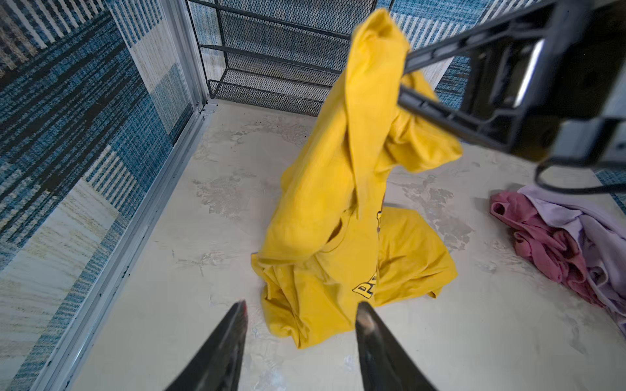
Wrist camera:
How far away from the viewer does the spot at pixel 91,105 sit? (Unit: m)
0.345m
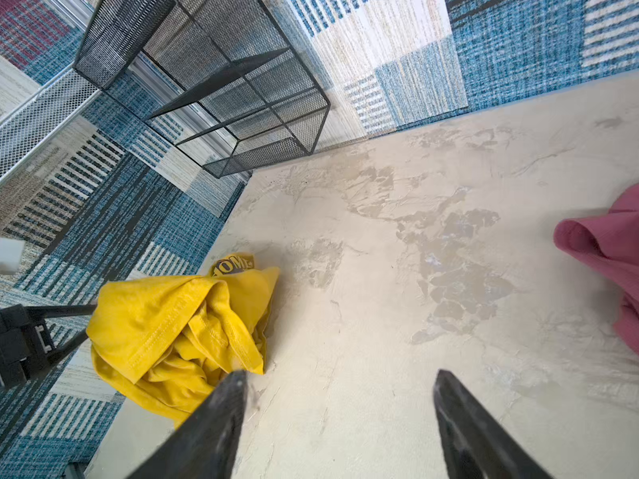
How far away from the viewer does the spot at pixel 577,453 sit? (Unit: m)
0.181m
